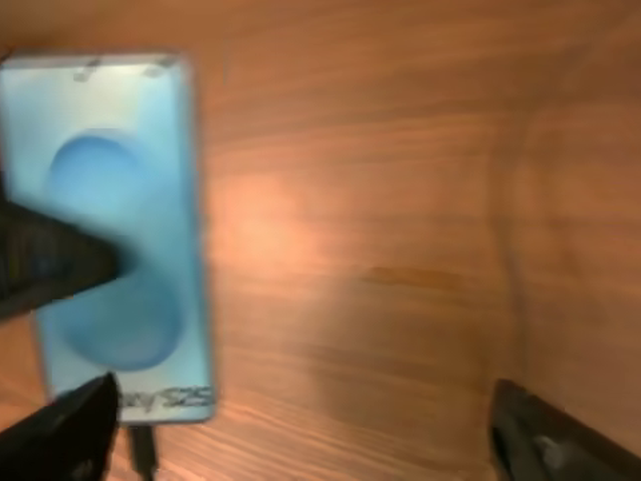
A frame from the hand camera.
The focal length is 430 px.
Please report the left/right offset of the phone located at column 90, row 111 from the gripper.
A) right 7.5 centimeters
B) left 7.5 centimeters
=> B)
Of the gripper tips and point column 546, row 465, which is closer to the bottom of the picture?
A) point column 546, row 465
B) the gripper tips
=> A)
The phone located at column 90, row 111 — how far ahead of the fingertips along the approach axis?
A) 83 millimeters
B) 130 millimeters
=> A)
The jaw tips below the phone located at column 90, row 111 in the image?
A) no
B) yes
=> B)
